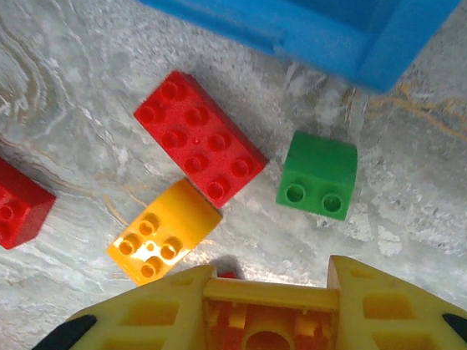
[request] Looking at the red lego near (200, 149), how wide is it?
[reply] about 1.4 inches
[request] Check the length of the red lego near (200, 149).
[reply] about 2.4 inches
[request] What's the camera's distance to the orange-yellow lego near (271, 327)?
[reply] about 3.0 inches
[request] what's the real distance the orange-yellow lego near (271, 327) to the red lego near (200, 149)
[reply] about 3.9 inches
